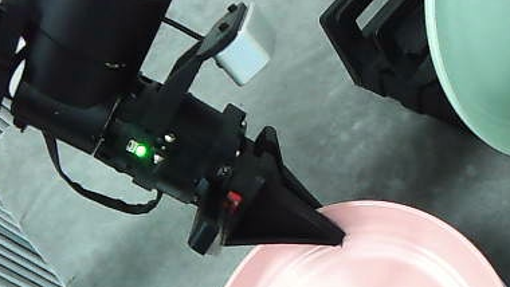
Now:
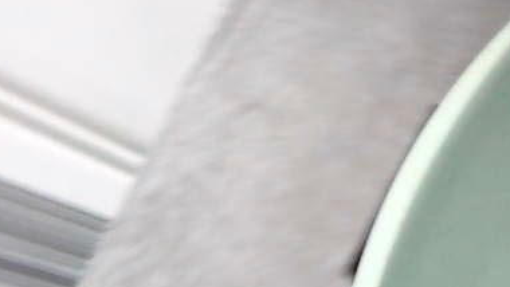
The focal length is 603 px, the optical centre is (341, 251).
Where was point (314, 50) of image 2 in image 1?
out of view
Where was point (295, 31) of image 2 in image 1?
out of view
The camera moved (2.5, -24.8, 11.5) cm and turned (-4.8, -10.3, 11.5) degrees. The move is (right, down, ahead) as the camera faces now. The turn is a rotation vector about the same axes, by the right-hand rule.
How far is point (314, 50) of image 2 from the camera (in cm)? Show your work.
Same point in image 1: out of view, so can't triangulate
Estimated depth ≈ 57.9 cm
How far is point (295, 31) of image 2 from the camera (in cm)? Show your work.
Same point in image 1: out of view, so can't triangulate
Estimated depth ≈ 60.8 cm
